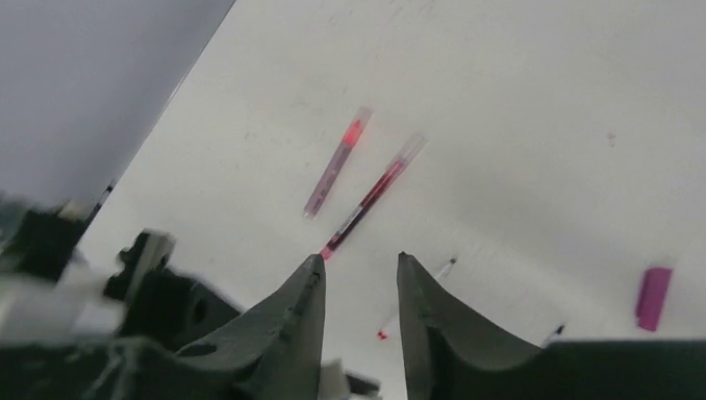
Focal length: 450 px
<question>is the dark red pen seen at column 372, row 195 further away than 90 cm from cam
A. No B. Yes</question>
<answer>A</answer>
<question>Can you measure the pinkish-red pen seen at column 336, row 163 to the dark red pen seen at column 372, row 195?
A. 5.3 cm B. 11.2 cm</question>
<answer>A</answer>
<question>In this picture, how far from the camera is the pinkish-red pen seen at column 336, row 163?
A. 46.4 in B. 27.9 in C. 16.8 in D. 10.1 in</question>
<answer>C</answer>
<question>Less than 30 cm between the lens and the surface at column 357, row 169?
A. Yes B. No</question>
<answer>B</answer>
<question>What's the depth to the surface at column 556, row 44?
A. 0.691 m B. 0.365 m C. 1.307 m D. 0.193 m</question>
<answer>B</answer>
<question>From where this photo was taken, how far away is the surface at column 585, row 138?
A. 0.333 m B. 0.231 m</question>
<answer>A</answer>
